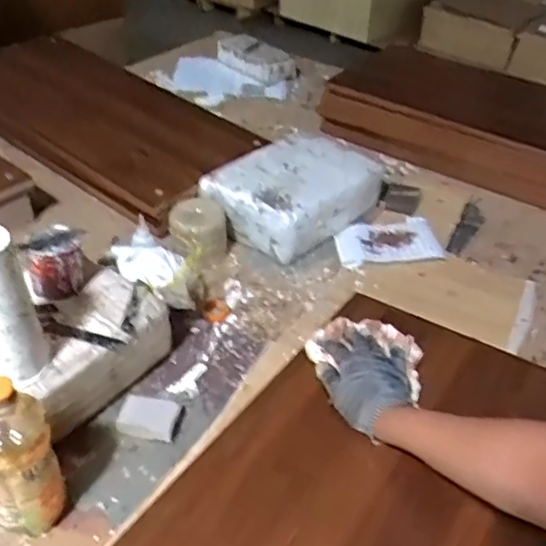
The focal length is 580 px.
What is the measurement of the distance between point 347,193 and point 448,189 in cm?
28.5

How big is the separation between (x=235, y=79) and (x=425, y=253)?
994 mm

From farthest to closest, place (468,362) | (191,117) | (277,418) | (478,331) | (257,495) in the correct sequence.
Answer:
1. (191,117)
2. (478,331)
3. (468,362)
4. (277,418)
5. (257,495)

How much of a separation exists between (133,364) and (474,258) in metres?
0.635

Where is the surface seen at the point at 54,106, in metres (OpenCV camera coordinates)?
(-0.487, -0.373, 1.301)

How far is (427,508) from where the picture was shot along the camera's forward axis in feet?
2.078

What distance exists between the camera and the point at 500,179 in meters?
1.185

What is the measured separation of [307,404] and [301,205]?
1.240 feet

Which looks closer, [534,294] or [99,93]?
[534,294]

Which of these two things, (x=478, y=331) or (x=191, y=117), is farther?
(x=191, y=117)

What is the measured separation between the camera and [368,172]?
112.6cm

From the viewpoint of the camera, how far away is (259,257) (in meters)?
1.046

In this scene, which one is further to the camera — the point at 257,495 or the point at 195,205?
the point at 195,205

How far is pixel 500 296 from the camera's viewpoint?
948 millimetres

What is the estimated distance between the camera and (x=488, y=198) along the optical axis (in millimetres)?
1208

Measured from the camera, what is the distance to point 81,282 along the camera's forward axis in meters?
0.773

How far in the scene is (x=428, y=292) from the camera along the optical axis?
3.156 feet

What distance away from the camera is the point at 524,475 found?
0.458 metres

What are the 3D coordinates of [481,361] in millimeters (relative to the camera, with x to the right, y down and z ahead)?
(290, 123, 810)

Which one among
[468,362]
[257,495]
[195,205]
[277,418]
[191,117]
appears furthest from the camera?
[191,117]

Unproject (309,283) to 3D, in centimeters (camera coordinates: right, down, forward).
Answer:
(6.2, 1.8, 99.2)

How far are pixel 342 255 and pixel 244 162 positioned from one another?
0.829 feet

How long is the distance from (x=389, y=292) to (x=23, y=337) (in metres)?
0.582
